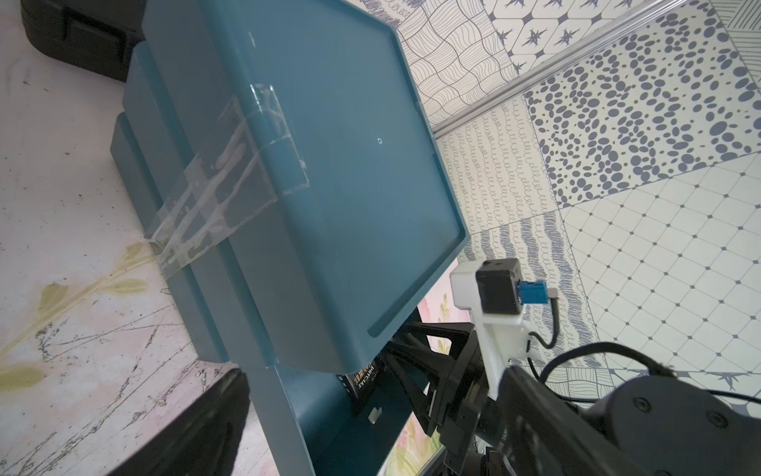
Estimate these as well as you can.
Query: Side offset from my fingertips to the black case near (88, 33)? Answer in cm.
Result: Left by 23.6 centimetres.
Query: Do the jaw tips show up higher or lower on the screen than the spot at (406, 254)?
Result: Lower.
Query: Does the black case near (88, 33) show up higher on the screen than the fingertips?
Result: Yes.
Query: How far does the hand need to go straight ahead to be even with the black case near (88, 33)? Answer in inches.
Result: 7.9 inches.
